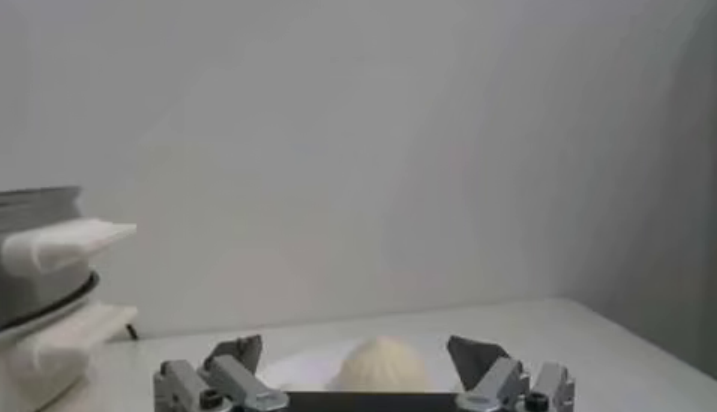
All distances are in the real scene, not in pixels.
Tell me the distance between point 221,5 and point 356,150.
About 9.6 inches.
Is point 686,376 more than 10 inches from where the picture was taken? Write 1 for yes and 0 for no.
1
Let me check the distance from point 549,252 to point 636,179.
About 6.2 inches.
Depth reading at point 636,179?
About 27.9 inches.
Range to point 302,138?
About 25.3 inches.
Would you say point 549,252 is behind point 221,5, depth-wise, from the camera's view? Write 1 for yes and 0 for no.
1
Would you say point 384,50 lies more than 58 inches from where the camera is? Write 1 for yes and 0 for no.
0
